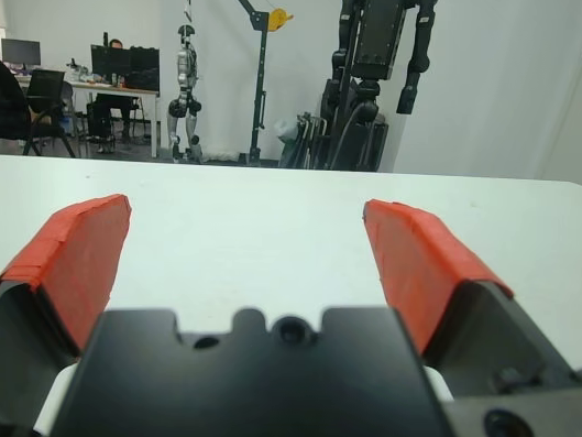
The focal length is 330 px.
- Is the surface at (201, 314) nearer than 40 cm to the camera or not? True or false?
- true
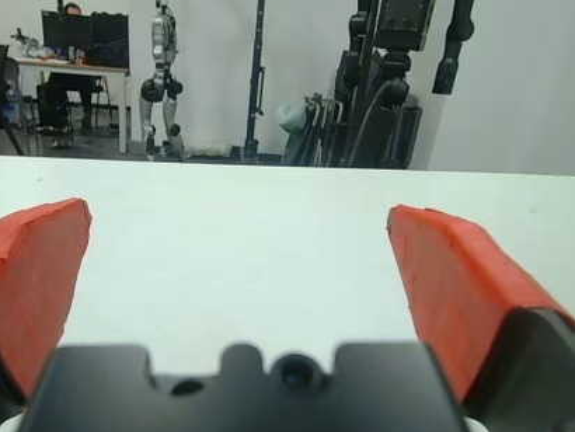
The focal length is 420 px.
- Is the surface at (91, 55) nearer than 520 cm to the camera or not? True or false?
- true
